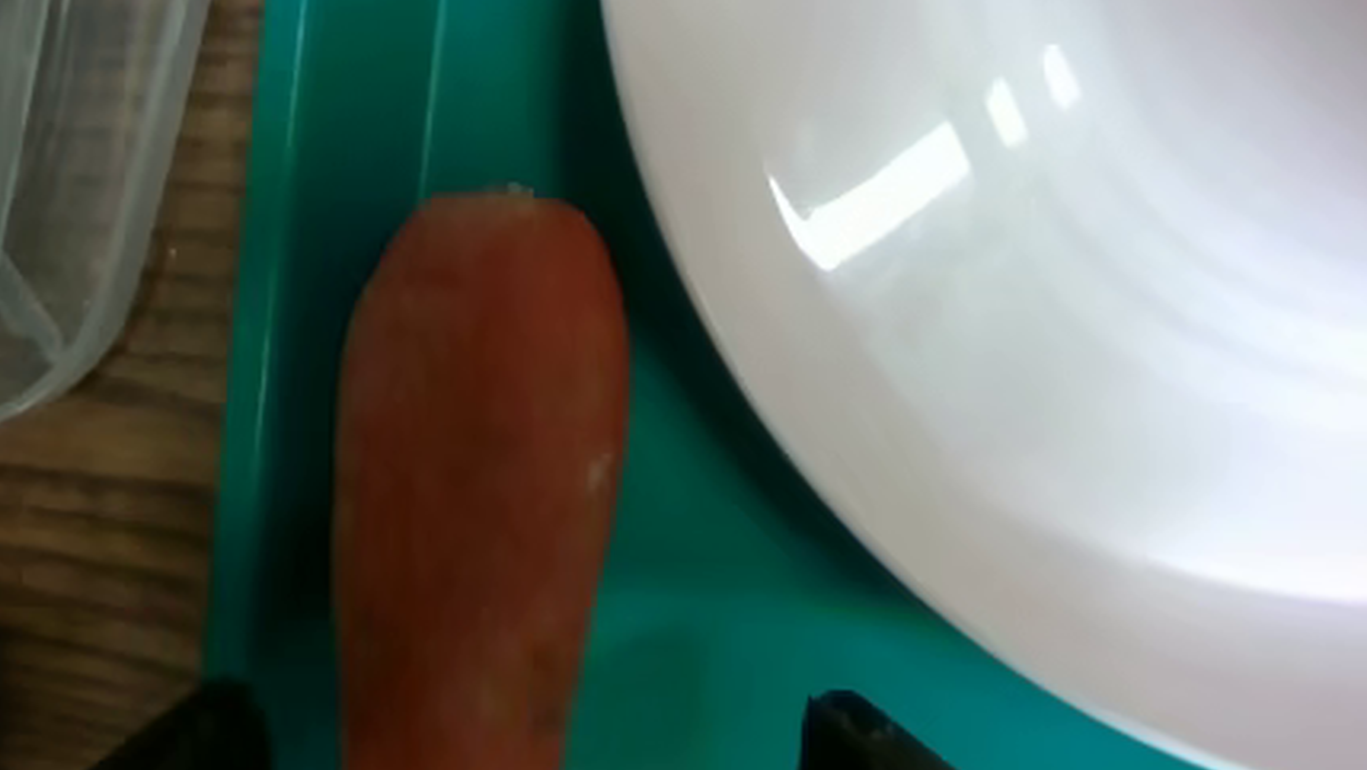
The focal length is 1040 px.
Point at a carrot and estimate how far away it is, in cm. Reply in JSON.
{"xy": [480, 432], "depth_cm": 9.8}
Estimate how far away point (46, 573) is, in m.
0.132
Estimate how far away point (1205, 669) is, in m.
0.108
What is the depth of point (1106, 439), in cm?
11.7
